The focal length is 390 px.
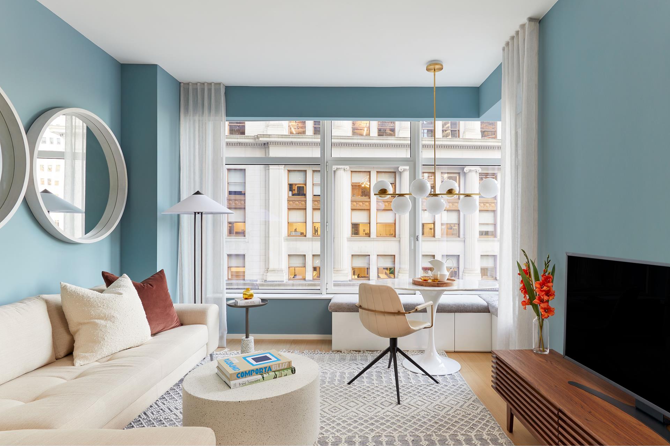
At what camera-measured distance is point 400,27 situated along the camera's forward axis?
9.65 feet

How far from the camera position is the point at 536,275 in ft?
8.00

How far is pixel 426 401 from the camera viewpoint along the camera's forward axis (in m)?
2.76

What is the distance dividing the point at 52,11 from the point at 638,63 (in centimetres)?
361

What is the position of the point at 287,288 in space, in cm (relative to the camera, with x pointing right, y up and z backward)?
(-55, -76, -453)

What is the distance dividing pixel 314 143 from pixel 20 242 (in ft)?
9.51

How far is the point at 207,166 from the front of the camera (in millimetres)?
4145

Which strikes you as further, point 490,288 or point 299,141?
point 299,141

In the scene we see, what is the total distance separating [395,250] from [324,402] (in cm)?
214

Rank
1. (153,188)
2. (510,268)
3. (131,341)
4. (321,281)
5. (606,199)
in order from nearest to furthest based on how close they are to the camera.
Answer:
1. (606,199)
2. (131,341)
3. (510,268)
4. (153,188)
5. (321,281)

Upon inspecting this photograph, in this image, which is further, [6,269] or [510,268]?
[510,268]

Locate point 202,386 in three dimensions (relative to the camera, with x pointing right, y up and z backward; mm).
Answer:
(-679, -839, -2008)

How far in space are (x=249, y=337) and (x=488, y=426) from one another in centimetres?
168

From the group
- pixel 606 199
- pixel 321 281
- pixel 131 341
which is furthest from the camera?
pixel 321 281

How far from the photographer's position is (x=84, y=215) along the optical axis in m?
3.13

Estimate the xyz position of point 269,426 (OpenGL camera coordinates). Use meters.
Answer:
(-0.31, -0.96, -1.85)

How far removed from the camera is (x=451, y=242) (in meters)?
4.49

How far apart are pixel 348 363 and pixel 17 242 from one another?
8.69ft

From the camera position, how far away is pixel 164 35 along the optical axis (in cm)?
310

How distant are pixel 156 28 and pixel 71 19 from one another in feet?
1.89

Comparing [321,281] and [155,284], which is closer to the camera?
[155,284]

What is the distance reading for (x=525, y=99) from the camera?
278 centimetres

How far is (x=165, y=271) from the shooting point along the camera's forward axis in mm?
3811
